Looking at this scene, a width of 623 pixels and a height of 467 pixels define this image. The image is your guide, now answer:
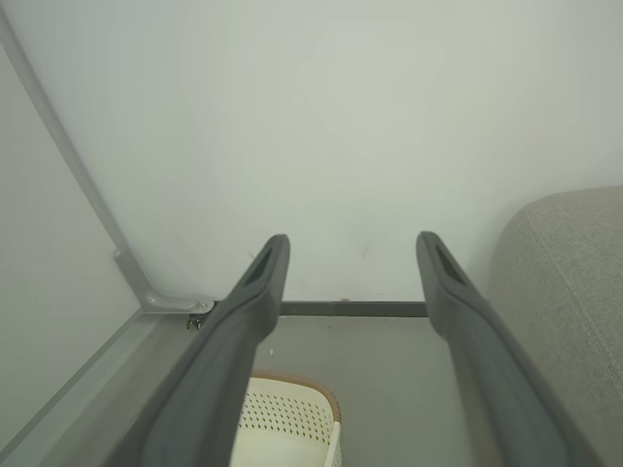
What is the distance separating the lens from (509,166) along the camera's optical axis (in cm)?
48.7

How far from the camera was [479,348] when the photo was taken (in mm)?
65

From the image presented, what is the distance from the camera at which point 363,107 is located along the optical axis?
50.6cm

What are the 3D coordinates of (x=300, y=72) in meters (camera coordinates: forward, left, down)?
(0.504, 0.016, -0.251)

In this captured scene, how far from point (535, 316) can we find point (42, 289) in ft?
2.743

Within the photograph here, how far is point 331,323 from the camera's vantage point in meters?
0.774

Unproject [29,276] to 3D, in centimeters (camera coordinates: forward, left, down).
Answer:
(63.3, 53.6, 8.2)

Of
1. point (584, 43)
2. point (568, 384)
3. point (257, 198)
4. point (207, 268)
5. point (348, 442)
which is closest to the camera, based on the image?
point (568, 384)

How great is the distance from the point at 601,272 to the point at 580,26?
0.319 meters

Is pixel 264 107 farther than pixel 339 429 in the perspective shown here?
Yes

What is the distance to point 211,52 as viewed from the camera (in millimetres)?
525

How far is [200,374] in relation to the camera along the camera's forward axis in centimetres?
6.5

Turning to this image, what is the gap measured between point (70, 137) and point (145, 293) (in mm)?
399

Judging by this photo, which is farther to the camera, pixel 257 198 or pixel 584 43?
pixel 257 198

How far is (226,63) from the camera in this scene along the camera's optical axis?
1.737 ft

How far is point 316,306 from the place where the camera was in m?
0.783

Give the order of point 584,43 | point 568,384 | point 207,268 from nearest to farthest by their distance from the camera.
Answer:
point 568,384, point 584,43, point 207,268

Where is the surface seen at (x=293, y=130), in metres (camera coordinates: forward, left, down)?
(0.559, 0.031, -0.179)

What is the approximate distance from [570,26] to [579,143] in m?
0.161

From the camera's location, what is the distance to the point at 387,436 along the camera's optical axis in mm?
531

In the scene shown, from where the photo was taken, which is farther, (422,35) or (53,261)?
(53,261)

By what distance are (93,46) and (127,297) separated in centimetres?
55.7

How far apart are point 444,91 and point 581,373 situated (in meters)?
0.389
